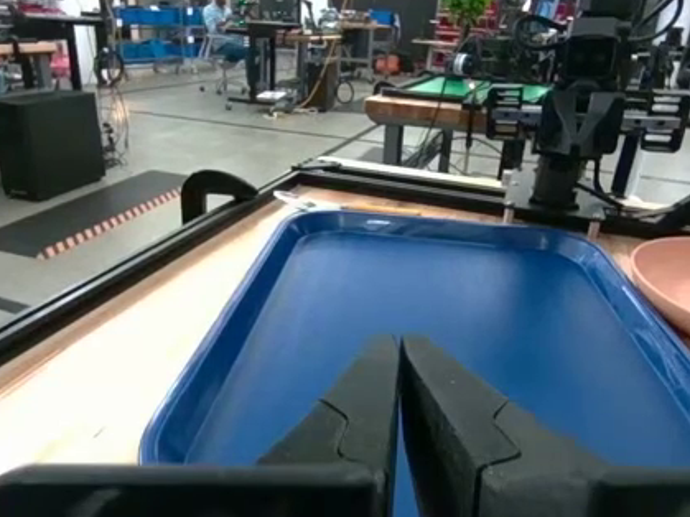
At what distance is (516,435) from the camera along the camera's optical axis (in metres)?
0.06

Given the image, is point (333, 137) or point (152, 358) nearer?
point (152, 358)

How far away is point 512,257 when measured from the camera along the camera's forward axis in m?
0.59

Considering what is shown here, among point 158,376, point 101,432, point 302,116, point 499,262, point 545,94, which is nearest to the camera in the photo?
point 101,432

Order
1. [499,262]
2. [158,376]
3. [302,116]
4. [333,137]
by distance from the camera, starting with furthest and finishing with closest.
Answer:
[302,116] → [333,137] → [499,262] → [158,376]

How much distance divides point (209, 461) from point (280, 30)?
5502 millimetres

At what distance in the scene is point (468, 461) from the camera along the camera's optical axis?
0.06m

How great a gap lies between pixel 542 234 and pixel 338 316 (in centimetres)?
27.9

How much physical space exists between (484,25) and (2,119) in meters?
2.71

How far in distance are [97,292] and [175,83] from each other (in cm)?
646.4

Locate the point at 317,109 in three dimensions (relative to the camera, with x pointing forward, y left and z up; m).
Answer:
(5.722, 0.298, 1.589)

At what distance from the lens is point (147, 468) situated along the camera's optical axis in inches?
1.40

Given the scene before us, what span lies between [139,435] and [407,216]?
1.261 feet

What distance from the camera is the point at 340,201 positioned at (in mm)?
753

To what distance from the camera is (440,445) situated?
0.07 meters

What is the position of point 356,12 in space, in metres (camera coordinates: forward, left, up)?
(5.214, -0.113, 2.400)

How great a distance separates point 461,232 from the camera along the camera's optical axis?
611 mm

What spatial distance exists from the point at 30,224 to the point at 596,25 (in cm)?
304.2

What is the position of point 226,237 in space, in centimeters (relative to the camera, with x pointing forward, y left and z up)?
(61.5, 13.6, 2.3)

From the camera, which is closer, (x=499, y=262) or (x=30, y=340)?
(x=30, y=340)

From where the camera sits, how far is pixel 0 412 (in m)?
0.34

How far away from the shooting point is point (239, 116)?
17.877 ft

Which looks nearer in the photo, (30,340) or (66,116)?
(30,340)
